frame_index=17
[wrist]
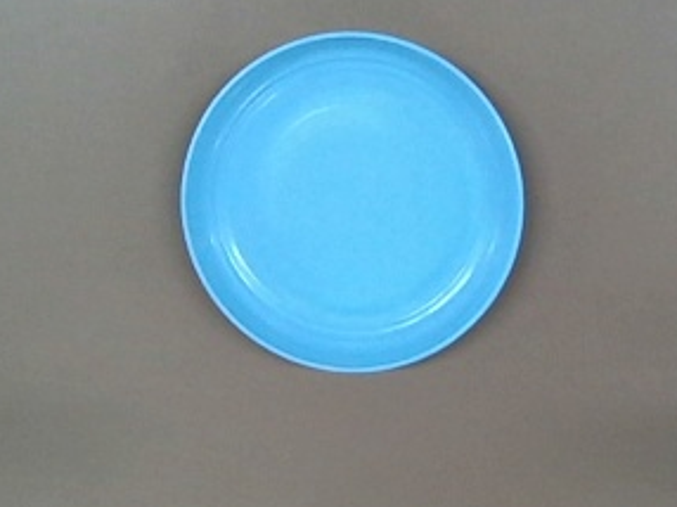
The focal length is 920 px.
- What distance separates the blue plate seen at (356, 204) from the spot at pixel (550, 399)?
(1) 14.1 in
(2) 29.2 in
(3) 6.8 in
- 3
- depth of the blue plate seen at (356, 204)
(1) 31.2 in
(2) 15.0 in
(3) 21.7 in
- 3
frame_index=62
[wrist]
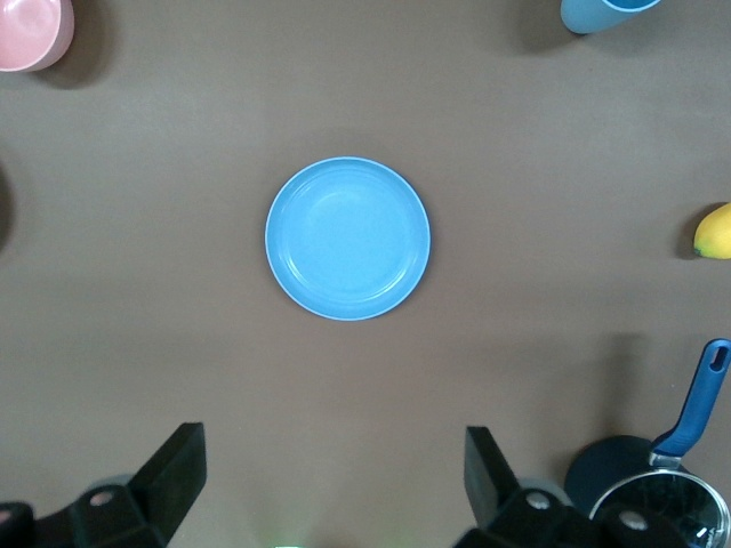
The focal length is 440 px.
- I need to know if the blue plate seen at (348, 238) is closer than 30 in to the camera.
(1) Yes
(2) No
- 1
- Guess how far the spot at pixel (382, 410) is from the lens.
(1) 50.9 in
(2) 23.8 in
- 2
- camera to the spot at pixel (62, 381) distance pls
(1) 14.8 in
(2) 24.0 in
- 2
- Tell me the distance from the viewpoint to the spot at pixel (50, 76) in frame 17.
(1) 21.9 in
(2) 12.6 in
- 1
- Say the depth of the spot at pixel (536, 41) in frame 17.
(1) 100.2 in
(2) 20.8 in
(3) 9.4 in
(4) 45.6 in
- 2
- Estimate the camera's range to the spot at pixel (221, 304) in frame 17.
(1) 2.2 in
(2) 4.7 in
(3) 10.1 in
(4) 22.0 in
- 4
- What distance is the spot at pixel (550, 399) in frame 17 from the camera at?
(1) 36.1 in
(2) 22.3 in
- 2
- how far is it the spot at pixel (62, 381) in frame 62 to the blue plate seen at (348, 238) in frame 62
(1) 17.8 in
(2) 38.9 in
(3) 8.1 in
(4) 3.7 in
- 1
